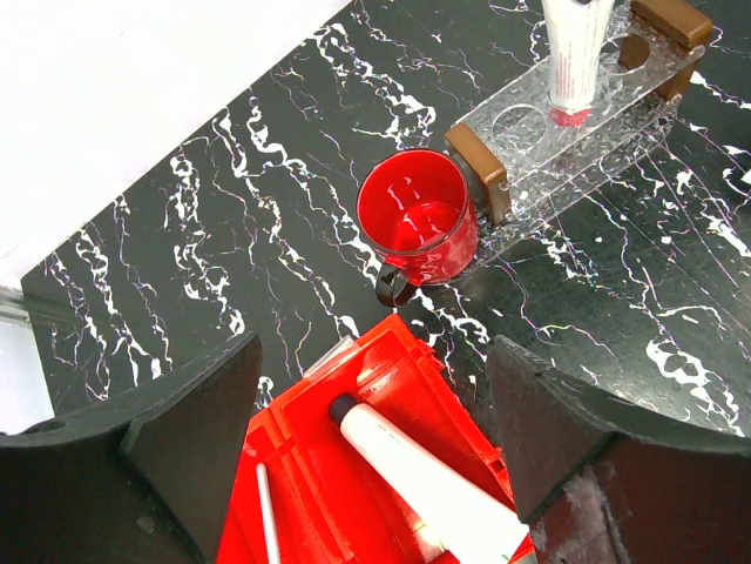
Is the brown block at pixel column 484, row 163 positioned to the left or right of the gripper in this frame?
right
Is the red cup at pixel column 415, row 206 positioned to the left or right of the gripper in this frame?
right
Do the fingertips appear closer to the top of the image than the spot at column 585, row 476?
yes
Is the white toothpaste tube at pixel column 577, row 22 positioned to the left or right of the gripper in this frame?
right
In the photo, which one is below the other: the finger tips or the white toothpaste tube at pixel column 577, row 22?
the finger tips
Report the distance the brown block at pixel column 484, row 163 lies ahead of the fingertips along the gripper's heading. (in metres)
0.207 metres
